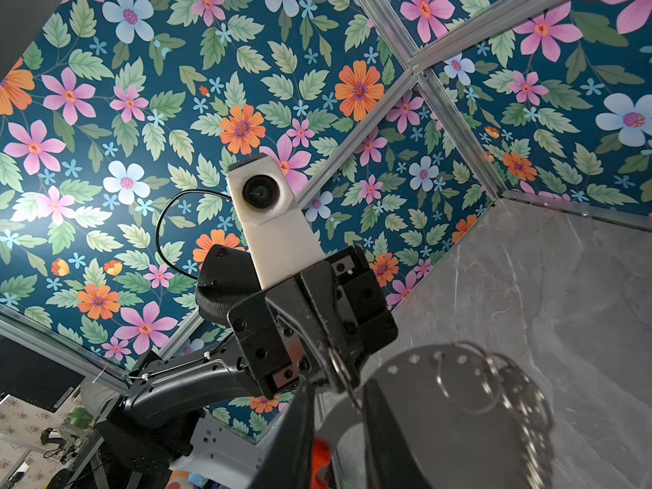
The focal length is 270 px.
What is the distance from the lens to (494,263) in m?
0.612

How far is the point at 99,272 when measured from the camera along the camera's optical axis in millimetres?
663

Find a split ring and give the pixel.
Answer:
(338, 367)

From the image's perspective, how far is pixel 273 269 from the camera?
193mm

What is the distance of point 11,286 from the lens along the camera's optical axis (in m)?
0.638

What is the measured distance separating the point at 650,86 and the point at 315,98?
54.4cm

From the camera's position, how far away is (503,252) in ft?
2.004

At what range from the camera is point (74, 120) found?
569mm

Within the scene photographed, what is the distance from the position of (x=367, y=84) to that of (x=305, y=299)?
628 mm

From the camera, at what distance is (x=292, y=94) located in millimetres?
619

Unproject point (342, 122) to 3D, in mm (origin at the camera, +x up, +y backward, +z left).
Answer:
(278, -656, -42)

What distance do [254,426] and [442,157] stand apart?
928 mm

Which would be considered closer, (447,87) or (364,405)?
(364,405)

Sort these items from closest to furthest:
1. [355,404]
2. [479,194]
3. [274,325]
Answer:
1. [355,404]
2. [274,325]
3. [479,194]

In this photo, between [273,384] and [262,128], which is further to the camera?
[262,128]

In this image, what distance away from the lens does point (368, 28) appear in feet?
1.976

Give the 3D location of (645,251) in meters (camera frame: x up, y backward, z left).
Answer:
(-0.011, -0.413, -0.505)

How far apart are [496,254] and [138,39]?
2.840 feet
